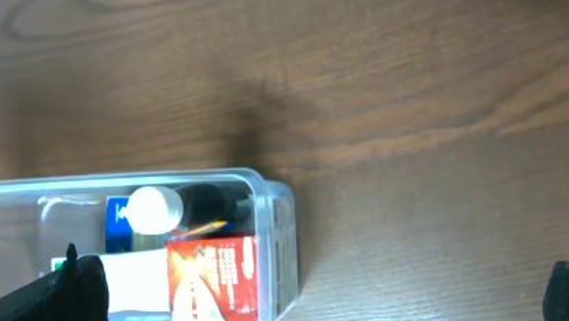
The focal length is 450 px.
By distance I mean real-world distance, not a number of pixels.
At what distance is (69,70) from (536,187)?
478 mm

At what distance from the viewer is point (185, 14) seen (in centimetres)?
45.3

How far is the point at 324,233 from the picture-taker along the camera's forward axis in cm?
39.3

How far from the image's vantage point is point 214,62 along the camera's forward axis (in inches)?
17.26

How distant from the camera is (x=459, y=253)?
35.2cm

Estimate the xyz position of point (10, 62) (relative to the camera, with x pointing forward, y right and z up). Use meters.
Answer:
(0.532, -0.313, 0.113)

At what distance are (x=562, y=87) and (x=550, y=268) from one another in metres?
0.14

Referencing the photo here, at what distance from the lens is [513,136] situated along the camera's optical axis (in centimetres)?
34.0

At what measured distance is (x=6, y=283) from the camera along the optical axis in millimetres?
464

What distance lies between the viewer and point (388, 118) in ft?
1.24

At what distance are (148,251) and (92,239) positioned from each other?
12.9 centimetres

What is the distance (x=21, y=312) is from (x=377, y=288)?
0.33m

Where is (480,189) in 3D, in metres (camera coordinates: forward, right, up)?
(0.348, 0.158, -0.024)

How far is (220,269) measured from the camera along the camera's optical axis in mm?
348

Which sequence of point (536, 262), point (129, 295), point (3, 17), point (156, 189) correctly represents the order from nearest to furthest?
point (156, 189) < point (536, 262) < point (129, 295) < point (3, 17)

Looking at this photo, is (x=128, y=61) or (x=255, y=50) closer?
(x=255, y=50)

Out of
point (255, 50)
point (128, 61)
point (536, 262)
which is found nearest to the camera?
point (536, 262)

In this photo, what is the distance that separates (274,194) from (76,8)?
32.5cm

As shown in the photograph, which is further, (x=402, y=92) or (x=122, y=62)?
(x=122, y=62)

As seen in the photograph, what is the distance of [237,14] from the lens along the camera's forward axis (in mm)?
432

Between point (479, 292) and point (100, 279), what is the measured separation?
1.058 ft

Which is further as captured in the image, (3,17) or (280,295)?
(3,17)

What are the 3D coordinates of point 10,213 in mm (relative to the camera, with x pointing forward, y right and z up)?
(470, -271, -52)
